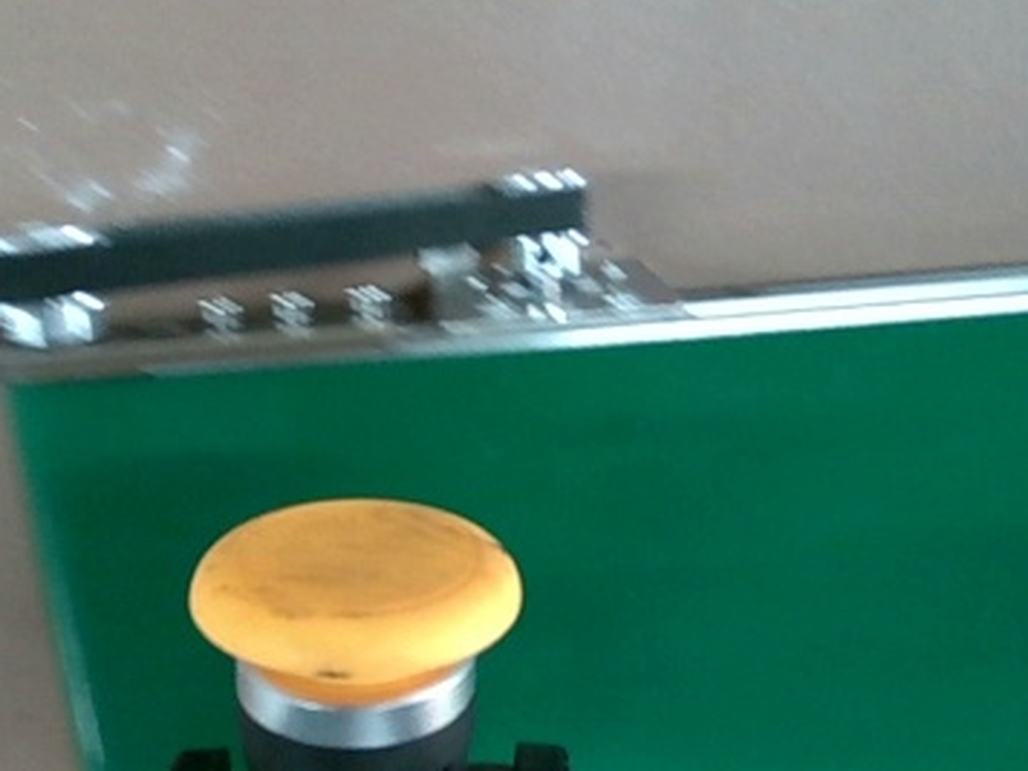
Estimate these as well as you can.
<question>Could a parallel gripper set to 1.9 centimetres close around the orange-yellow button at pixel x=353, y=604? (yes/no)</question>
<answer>no</answer>
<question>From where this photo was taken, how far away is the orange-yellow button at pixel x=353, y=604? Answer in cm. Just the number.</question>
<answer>12.7</answer>
